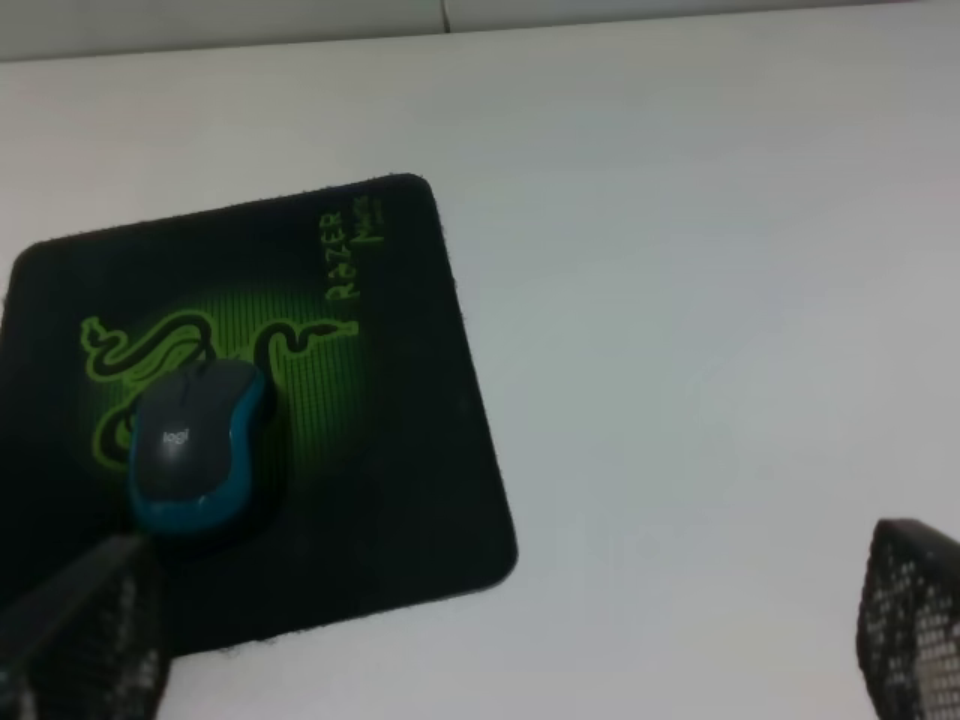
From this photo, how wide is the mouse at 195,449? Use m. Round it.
It's about 0.05 m across.

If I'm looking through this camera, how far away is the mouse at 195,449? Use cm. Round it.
Its depth is about 39 cm.

